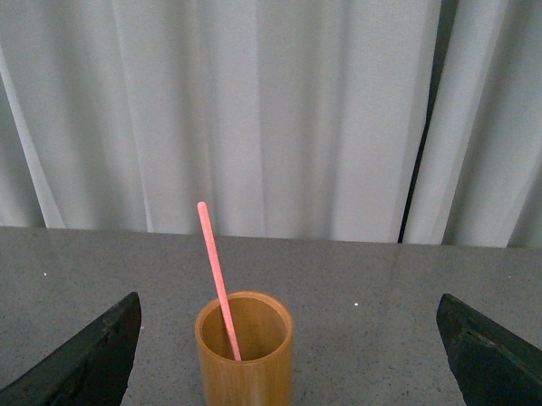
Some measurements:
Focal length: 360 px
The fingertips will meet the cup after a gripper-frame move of zero inches left, seven inches down and four inches forward.
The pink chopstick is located eight inches from the end effector's fingertips.
